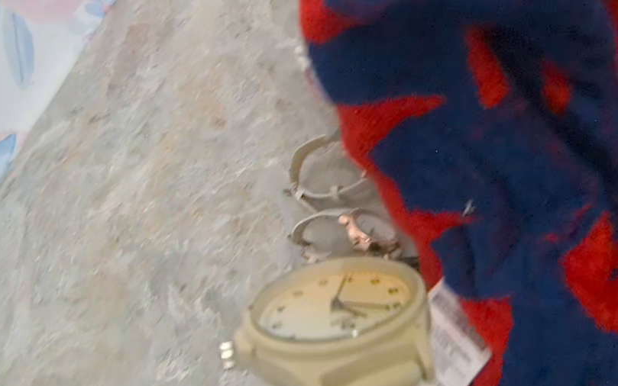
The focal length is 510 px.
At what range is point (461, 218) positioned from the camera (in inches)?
6.02

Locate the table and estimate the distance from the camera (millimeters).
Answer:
(39, 303), 434 millimeters

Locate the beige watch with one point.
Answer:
[341, 351]

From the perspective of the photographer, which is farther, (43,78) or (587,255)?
(43,78)

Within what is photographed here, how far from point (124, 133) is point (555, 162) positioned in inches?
16.83

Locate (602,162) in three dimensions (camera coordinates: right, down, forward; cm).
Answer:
(8.3, -0.8, 13.6)

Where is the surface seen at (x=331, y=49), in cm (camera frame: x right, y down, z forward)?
(0.7, -3.9, 14.5)

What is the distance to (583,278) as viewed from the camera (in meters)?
0.144

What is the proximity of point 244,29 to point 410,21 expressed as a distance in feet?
1.205

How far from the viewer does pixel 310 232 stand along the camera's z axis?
0.324m

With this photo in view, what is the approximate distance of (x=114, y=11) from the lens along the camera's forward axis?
0.641 metres

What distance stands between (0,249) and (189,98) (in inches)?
8.43

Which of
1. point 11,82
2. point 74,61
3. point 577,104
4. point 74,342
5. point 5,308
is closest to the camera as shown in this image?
point 577,104

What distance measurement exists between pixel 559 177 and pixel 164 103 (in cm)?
40.5

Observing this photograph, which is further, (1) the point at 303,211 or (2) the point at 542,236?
(1) the point at 303,211

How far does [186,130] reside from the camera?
17.43 inches

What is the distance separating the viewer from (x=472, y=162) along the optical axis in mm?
145

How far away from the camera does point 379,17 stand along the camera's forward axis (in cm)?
13.2

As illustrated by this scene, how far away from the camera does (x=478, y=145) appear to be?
5.53 inches
